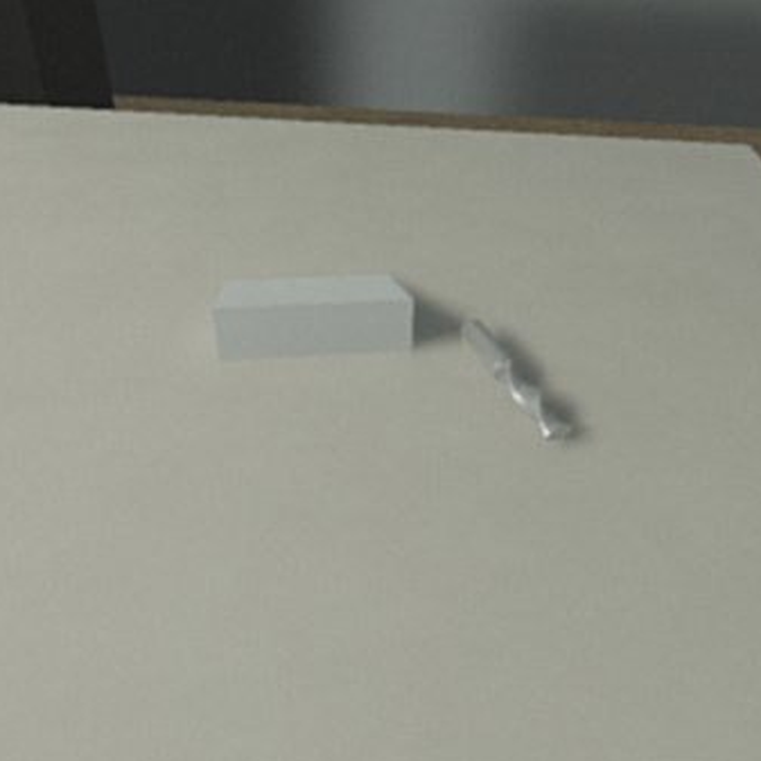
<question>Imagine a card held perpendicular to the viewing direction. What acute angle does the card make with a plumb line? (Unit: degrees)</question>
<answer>31 degrees</answer>
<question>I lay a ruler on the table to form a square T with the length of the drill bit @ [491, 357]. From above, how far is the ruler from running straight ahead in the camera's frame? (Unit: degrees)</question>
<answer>73 degrees</answer>
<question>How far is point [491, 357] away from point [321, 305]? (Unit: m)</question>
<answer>0.064 meters</answer>
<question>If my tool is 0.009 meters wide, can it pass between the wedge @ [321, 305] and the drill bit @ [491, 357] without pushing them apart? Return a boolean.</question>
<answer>true</answer>
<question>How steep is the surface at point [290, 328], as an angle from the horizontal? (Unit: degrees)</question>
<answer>90 degrees</answer>
